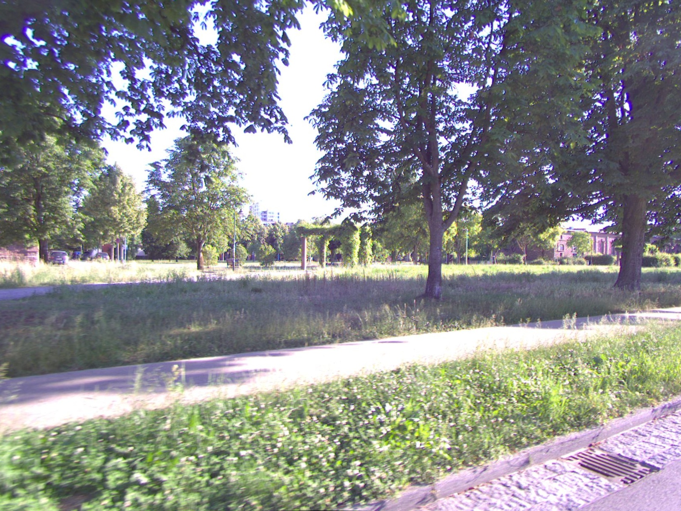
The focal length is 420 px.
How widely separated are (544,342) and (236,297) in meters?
6.09

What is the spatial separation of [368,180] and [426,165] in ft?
5.92

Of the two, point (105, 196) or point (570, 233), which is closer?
point (105, 196)

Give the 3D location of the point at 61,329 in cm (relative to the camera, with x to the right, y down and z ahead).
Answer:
(-393, 100, 575)

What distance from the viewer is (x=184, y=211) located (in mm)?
32155

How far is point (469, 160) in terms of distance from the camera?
1083 centimetres

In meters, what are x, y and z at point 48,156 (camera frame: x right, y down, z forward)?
(-17.53, -5.68, 24.53)

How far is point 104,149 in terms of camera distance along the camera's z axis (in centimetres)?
1072

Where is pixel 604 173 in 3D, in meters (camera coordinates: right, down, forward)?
(7.49, -2.24, 12.23)

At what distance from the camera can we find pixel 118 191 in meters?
42.9

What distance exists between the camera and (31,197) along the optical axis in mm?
26120

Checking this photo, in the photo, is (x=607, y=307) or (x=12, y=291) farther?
(x=607, y=307)

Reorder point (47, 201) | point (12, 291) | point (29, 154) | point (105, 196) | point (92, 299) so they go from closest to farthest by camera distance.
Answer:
point (92, 299) < point (12, 291) < point (47, 201) < point (29, 154) < point (105, 196)

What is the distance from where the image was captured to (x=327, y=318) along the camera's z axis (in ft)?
23.5

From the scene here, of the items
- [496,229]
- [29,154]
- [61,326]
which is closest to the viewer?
[61,326]

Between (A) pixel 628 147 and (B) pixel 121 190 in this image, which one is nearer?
(A) pixel 628 147

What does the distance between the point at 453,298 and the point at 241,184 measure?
78.0ft

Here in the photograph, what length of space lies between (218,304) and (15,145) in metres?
6.21

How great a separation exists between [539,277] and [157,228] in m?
26.8

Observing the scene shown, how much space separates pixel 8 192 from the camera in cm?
2577

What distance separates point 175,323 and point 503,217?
13.2 m

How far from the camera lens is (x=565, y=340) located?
6.52m

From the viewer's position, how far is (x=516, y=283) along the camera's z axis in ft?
53.9
